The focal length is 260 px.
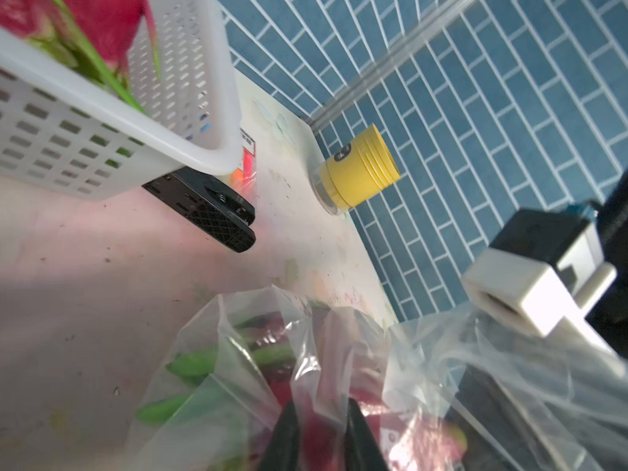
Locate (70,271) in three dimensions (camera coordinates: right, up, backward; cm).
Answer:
(-14.6, -2.0, -15.9)

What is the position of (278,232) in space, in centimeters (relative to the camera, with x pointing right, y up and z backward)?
(-4.9, 0.2, -36.6)

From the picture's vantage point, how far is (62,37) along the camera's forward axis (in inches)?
5.60

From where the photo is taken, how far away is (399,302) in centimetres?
68.2

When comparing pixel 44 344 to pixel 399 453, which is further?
pixel 44 344

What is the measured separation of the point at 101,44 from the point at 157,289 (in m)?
0.162

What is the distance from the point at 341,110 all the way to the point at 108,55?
622 mm

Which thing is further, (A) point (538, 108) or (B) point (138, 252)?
(A) point (538, 108)

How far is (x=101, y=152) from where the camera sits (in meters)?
0.137

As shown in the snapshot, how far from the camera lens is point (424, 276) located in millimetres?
651

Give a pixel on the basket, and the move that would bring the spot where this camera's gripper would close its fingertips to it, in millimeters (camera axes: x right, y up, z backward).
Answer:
[53,135], offset (-120, 99, -33)

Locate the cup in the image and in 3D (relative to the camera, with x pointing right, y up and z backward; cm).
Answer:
[358, 171], at (8.5, 11.0, -50.4)

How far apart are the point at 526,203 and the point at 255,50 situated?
24.44 inches

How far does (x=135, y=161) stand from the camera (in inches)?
5.75

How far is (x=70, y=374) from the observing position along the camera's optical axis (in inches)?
5.43

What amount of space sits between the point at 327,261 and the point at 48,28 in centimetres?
38.0

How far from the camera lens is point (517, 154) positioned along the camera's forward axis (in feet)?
1.836

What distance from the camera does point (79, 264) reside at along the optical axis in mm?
165

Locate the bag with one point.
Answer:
(419, 354)

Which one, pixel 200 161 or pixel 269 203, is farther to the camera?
pixel 269 203
